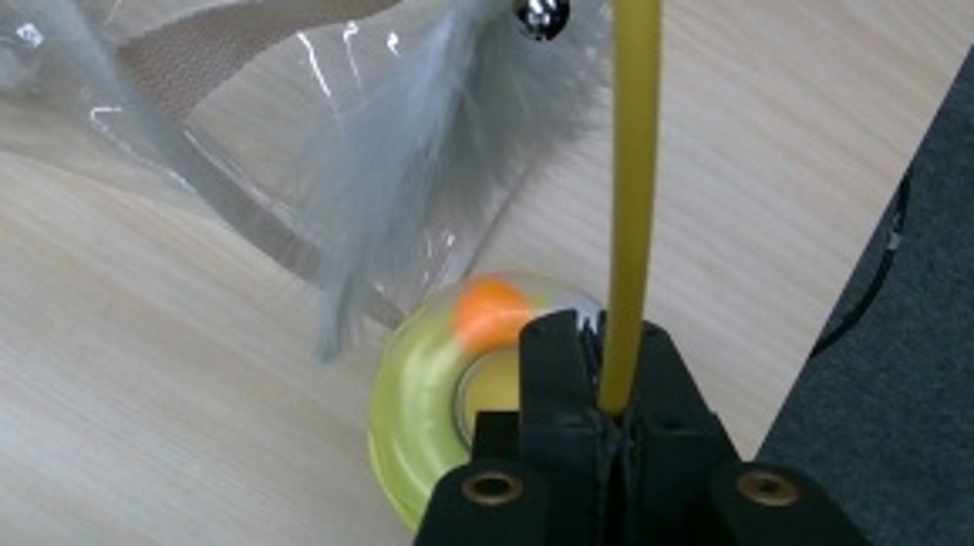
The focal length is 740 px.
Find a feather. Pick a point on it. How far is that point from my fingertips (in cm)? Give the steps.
Where the fingertips would meet: pixel (582, 369), depth ≈ 11.2 cm
Feather: pixel (480, 102), depth ≈ 32.0 cm
Forward = object depth - fingertip depth = 32.0 - 11.2 = 20.8 cm
Right of the fingertips ≈ -2.8 cm
Down from the fingertips ≈ -10.4 cm
Total distance = √(forward² + right² + down²) = √(20.8² + (-2.8)² + (-10.4)²) = 23.4 cm
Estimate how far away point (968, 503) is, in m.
1.005
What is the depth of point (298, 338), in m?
0.309
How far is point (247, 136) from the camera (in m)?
0.314
